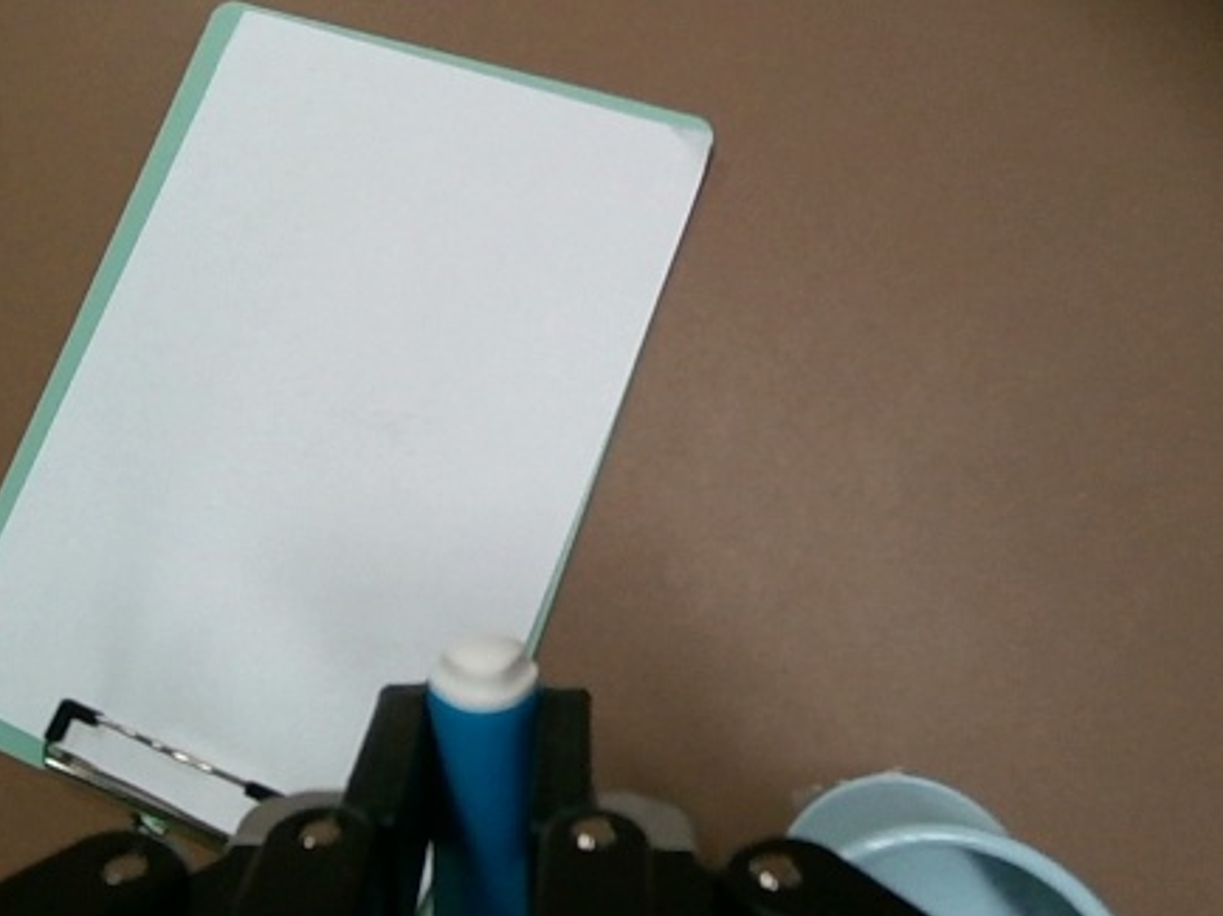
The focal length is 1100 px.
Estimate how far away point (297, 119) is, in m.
0.444
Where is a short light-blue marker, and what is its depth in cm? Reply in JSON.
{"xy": [483, 683], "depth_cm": 14.2}
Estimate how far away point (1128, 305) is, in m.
0.372
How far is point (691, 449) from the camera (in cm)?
38.6
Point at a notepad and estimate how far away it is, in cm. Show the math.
Position in the image: (308, 463)
Endpoints: (165, 806), (475, 62)
Size in pixels = √((475 - 165)² + (806 - 62)²) = 806 px
Actual size ≈ 30.1 cm
Distance = focal length × actual size / size in pixels = 1100 × 30.1 / 806 = 41.1 cm
